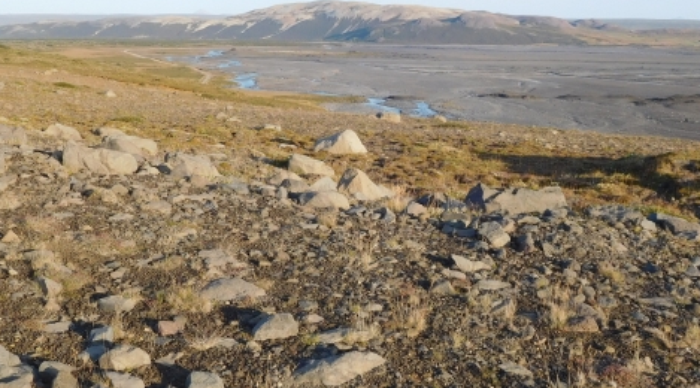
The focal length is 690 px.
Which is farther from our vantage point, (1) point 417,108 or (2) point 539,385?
(1) point 417,108

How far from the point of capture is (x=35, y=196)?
41.4 ft

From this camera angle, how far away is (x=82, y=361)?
6771 mm

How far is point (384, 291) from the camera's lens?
932cm

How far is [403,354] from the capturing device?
7.50 meters

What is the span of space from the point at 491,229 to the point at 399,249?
6.38ft

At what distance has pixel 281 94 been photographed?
72171 mm

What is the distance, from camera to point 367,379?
6.87 m

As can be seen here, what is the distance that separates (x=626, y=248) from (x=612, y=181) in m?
13.9

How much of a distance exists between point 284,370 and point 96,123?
2735 centimetres

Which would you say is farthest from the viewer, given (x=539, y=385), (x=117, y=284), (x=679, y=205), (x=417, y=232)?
(x=679, y=205)

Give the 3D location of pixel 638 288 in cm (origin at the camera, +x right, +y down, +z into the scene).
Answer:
(424, 140, 1008)

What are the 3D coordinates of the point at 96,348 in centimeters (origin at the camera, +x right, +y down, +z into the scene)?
(-254, 155, 703)

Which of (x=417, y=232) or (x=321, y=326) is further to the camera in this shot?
(x=417, y=232)

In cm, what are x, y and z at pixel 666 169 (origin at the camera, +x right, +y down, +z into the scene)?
(1172, -91, 2539)

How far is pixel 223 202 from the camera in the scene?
13.5 meters

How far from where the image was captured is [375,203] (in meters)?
14.4

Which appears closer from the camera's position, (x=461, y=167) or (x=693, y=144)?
(x=461, y=167)

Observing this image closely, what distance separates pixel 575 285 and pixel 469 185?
13800 millimetres

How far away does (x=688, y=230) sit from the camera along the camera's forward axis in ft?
42.1

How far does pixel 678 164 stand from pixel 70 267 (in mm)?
22990

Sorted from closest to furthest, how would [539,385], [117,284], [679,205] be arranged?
[539,385], [117,284], [679,205]

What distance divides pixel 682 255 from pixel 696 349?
4159 mm
